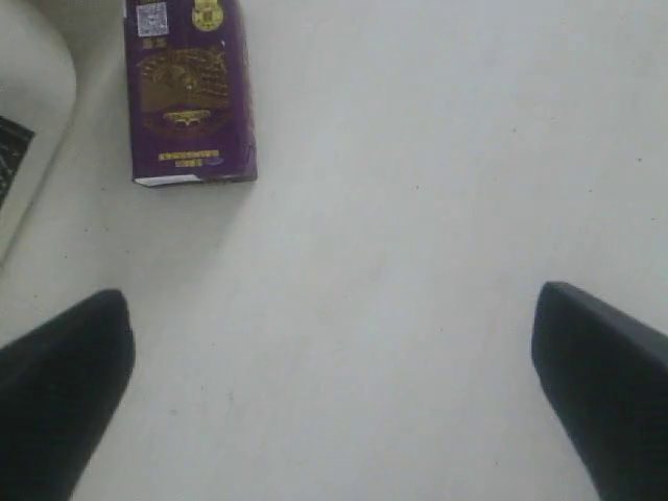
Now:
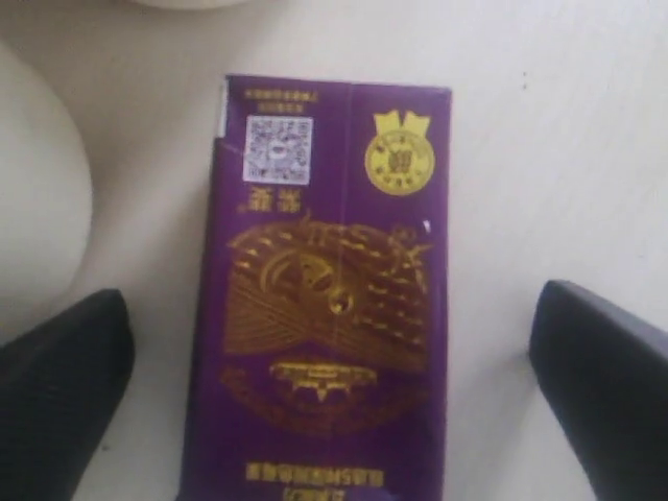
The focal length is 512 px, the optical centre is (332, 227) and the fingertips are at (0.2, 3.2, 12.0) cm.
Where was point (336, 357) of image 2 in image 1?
[191, 107]
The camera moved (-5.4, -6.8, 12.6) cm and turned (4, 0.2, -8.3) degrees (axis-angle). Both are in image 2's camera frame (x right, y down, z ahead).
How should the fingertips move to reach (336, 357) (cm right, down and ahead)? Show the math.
In image 1: (191, 107)
Lens distortion: small
Corrected for the turn = (191, 107) rotated by (-4, -0.2, 8.3) degrees = (207, 125)
Disparity in y = 125 − 357 = -232 px
Pixels from centre = 125 − 227 = -102 px
Depth = (focal length × move down − pixels from centre × move ahead) / disparity = (512 × (-6.8) − (-102) × 12.6) / (-232) = (-3481.6 − (-1285.2)) / (-232) = -2196.4 / (-232) = 9.5 cm
Right of the camera = (x − centre x) × depth / focal length = (336 − 332) × 9.5 / 512 = 0.1 cm
Down from the camera = (y − centre y) × depth / focal length = (357 − 227) × 9.5 / 512 = 2.4 cm
From the fingertips = (right, down, depth) − fingertips = (0.1, 2.4, 9.5) − (0.2, 3.2, 12.0) = (-0.1, -0.8, -2.5) cm
Is that point where the fingertips would close? maybe
